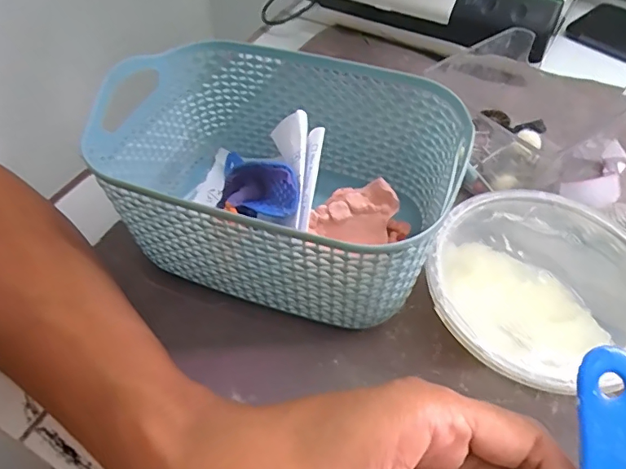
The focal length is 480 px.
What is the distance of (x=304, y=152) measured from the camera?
0.811 ft

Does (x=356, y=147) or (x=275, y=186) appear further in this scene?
(x=356, y=147)

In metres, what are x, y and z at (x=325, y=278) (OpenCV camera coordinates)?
(0.005, 0.019, 0.205)

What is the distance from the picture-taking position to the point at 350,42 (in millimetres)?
412

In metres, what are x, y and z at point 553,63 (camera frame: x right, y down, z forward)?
(0.197, -0.141, 0.395)

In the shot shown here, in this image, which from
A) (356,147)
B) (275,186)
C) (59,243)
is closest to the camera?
(59,243)

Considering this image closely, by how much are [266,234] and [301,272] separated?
0.026m

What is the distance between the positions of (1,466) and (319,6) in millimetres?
739

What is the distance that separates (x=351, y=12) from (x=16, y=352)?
0.357 m

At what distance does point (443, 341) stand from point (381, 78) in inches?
5.48

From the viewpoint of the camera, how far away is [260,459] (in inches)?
5.81

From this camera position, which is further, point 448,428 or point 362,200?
point 362,200

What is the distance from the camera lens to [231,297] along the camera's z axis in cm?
25.7

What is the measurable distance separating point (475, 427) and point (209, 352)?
0.430 feet

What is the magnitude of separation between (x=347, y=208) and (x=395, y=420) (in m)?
0.125

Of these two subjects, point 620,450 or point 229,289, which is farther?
point 229,289

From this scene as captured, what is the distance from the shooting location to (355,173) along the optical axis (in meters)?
0.302

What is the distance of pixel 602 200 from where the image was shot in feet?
0.947

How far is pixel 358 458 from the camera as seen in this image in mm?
151

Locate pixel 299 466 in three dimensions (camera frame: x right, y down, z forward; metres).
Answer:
(-0.004, 0.069, 0.146)

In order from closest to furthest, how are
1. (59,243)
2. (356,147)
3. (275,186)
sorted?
(59,243) → (275,186) → (356,147)

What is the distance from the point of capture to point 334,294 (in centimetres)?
21.4

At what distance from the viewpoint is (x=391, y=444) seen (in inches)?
6.09
